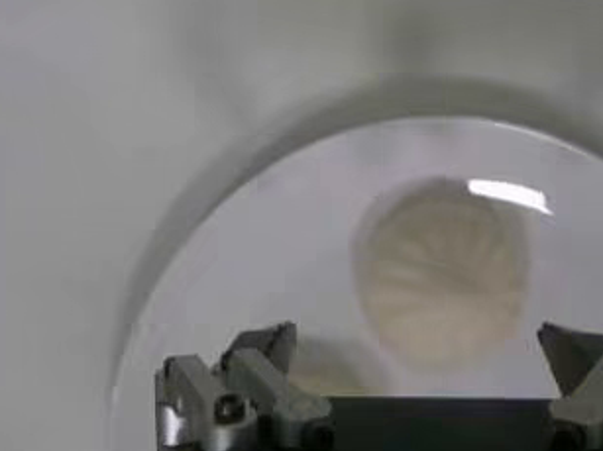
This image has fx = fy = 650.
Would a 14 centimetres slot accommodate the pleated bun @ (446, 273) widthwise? Yes.
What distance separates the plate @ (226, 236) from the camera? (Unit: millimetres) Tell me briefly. In this image, the depth of the plate @ (226, 236) is roughly 301 millimetres.
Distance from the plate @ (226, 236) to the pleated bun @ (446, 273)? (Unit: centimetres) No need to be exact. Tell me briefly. From the pleated bun @ (446, 273) to the plate @ (226, 236) it is 11 centimetres.
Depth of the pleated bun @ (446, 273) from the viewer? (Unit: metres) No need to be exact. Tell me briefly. The pleated bun @ (446, 273) lies at roughly 0.33 metres from the camera.
